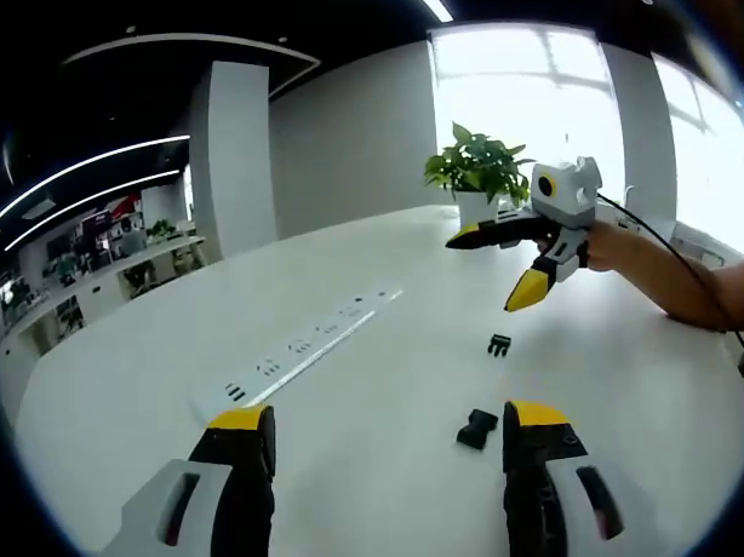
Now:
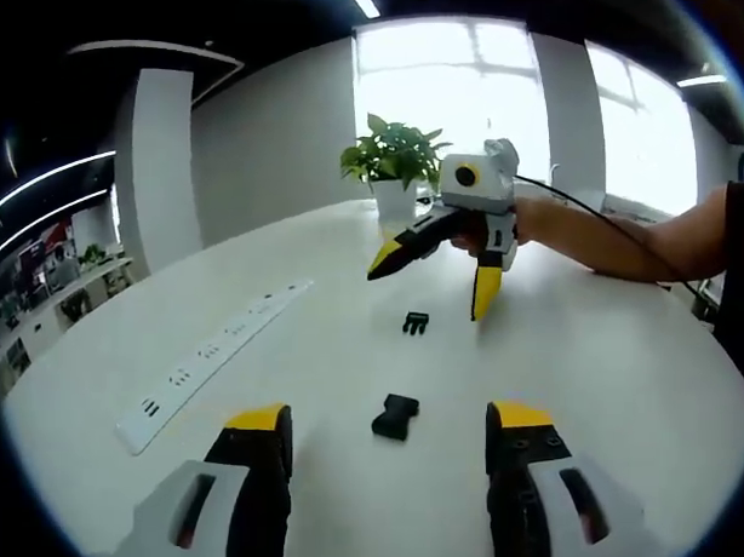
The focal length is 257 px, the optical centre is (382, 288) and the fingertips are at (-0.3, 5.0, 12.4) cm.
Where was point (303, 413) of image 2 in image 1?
[391, 418]
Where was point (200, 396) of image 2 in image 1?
[290, 389]
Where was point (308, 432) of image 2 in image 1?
[388, 437]
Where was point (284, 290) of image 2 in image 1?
[373, 295]
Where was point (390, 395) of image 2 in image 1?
[475, 410]
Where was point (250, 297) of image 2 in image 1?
[337, 297]
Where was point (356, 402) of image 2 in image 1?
[442, 413]
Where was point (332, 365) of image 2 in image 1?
[422, 376]
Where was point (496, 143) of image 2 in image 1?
[581, 160]
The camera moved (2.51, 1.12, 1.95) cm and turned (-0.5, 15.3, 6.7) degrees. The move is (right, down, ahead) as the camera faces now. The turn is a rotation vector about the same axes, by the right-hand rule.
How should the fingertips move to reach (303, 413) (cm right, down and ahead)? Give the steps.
Match in image 1: (391, 418)
Lens distortion: too large to triangulate
Depth: about 14.5 cm
Right of the camera: about -5.0 cm
Down from the camera: about 8.0 cm
Offset = (right, down, depth) - fingertips = (-5.0, 8.0, 14.5) - (-0.3, 5.0, 12.4) = (-4.7, 3.0, 2.1) cm
Between the fingers? no
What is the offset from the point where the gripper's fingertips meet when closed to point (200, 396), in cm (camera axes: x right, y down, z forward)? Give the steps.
Match in image 1: (290, 389)
Lens distortion: too large to triangulate
Depth: about 15.1 cm
Right of the camera: about -14.3 cm
Down from the camera: about 8.5 cm
Offset = (right, down, depth) - fingertips = (-14.3, 8.5, 15.1) - (-0.3, 5.0, 12.4) = (-14.0, 3.5, 2.7) cm
Between the fingers? no
